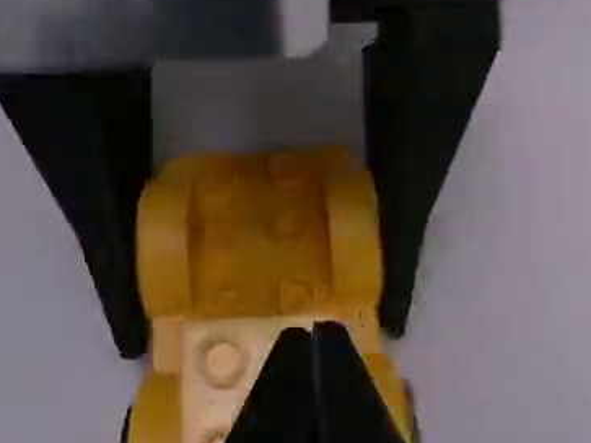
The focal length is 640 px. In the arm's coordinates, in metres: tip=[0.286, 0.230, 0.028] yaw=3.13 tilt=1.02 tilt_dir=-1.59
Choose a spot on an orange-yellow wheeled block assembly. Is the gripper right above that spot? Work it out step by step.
Orange-yellow wheeled block assembly: at (256, 245)
Spot straight below the gripper: (314, 424)
Offset right in the image ≈ -0.014 m
Offset up in the image ≈ 0.035 m
Image right, in the arm's axes = (cos(yaw), sin(yaw)) = (cos(3.13), sin(3.13)) = (-1.000, 0.012)
Image up, in the arm's axes = (-sin(yaw), cos(yaw)) = (-0.012, -1.000)
Move = offset right × image right + offset up × image up = -0.014 × (-1.000, 0.012) + 0.035 × (-0.012, -1.000) = (0.014, -0.035) m
Target = tip + move = (0.286, 0.230) + (0.014, -0.035) = (0.300, 0.195) m
Length of the move = √(0.014² + (-0.035)²) = 0.038 m
Lined up (within 0.02 m)? 0.038 ≥ 0.02, so no
